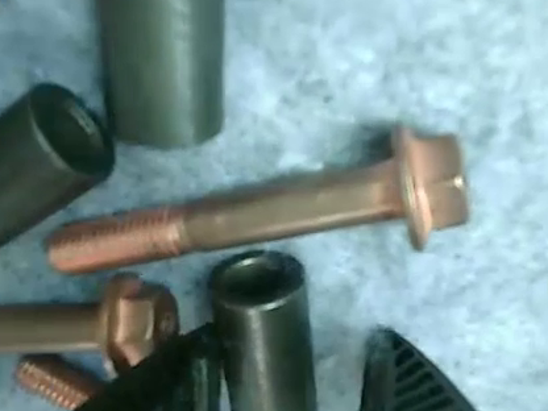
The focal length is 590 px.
### Would you say the upright-looking dark sleeve seen at (264, 341) sits under 200 mm away from the camera?
A: Yes
B: No
A

### Would you say the surface at (538, 17) sits under 150 mm away from the camera?
A: No
B: Yes
B

### Would you say the bolt seen at (261, 208) sits under 240 mm away from the camera?
A: Yes
B: No
A

